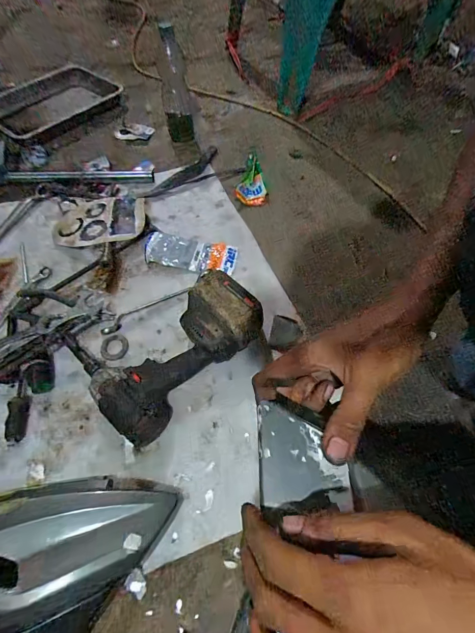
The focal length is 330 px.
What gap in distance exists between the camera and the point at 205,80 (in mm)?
1026

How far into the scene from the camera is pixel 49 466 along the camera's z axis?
1.464ft

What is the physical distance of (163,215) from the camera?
2.282ft

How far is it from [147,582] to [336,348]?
1.167 feet

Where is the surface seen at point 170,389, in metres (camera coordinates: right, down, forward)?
(-0.098, 0.107, 0.484)

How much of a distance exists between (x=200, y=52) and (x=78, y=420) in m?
0.927

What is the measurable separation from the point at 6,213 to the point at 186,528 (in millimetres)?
719

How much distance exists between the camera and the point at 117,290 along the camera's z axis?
60.4 centimetres

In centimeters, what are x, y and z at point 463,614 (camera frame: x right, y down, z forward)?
(9.4, 12.4, 13.7)

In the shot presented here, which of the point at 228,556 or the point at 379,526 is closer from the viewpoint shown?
the point at 379,526

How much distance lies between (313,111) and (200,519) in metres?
1.011

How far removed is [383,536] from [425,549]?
19mm

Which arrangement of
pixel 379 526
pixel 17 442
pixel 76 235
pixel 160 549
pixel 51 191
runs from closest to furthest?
pixel 379 526 → pixel 160 549 → pixel 17 442 → pixel 76 235 → pixel 51 191

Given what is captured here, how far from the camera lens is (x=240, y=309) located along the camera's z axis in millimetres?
479

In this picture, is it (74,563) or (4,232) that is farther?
(4,232)

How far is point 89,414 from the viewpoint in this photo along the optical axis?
0.492 meters

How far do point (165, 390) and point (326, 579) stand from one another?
355 millimetres

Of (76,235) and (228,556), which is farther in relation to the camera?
(76,235)

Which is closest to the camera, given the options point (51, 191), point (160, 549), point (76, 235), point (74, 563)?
point (74, 563)

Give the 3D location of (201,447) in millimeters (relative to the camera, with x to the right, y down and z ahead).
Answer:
(-50, 182, 454)

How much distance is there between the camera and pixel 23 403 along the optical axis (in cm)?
48.5

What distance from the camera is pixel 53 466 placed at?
44.7 centimetres

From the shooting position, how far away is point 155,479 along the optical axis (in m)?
0.438
